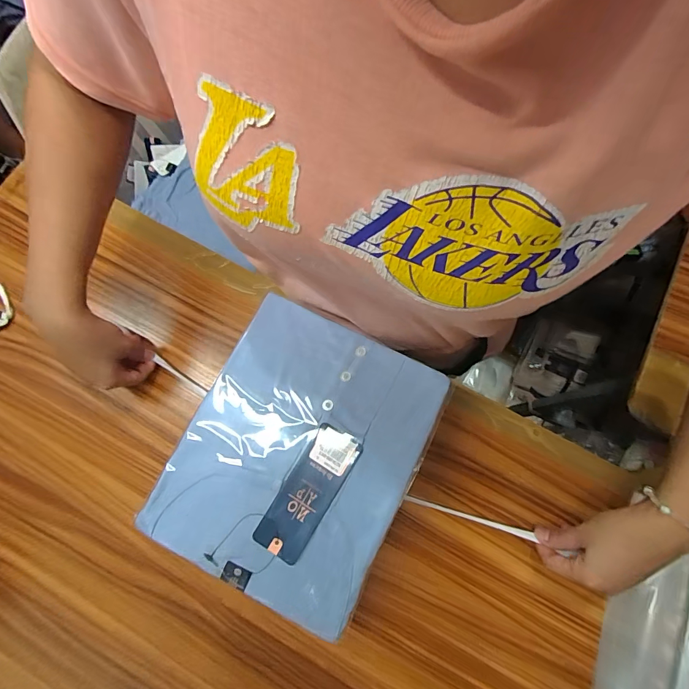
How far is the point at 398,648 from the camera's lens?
1.363 ft

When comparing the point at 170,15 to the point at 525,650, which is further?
the point at 525,650

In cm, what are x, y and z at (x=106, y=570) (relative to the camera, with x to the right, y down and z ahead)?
(-25.5, 24.2, 40.6)

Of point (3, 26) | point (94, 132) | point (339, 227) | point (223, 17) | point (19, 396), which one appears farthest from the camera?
point (3, 26)

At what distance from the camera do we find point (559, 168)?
14.0cm

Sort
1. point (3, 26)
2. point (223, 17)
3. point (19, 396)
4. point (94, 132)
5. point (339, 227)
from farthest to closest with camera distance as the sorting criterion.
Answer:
point (3, 26), point (19, 396), point (94, 132), point (339, 227), point (223, 17)

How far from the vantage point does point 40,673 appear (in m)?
0.389

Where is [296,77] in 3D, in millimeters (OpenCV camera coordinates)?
(-20, -111, 158)

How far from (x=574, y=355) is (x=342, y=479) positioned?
102.0 centimetres

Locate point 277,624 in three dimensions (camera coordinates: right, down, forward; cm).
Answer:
(-7.2, 30.5, 41.3)

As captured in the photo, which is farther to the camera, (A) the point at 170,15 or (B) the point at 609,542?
(B) the point at 609,542

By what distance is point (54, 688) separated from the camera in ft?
1.267

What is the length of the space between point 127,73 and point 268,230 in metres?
0.179

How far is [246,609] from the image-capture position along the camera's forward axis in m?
0.413

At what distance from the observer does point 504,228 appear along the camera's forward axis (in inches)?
6.34

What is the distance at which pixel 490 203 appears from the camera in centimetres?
16.1

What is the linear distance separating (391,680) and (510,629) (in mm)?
140

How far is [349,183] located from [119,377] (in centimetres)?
35.2

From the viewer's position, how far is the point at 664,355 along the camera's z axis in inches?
18.52

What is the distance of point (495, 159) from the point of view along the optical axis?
0.150m

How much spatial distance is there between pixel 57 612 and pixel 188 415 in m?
0.238

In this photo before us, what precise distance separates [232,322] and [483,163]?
39.1 cm

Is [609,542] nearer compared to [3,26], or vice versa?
[609,542]
